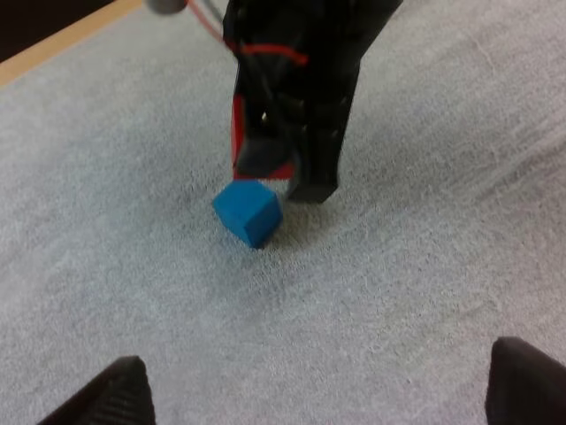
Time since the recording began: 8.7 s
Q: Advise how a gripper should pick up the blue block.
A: Close the jaws gently on two opposite flat sides, then lift it straight up.
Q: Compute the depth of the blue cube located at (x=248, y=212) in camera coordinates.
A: The blue cube located at (x=248, y=212) sits 17.3 inches from the camera.
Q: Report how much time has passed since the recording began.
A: 8.7 s
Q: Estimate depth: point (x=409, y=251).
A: The camera is separated from point (x=409, y=251) by 17.5 inches.
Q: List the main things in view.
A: Blue cube, black robot parts, grey cloth-like surface
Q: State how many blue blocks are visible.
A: There is one blue block.
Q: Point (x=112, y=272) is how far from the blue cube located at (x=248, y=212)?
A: Straight-line distance, the blue cube located at (x=248, y=212) to point (x=112, y=272): 5.4 inches.
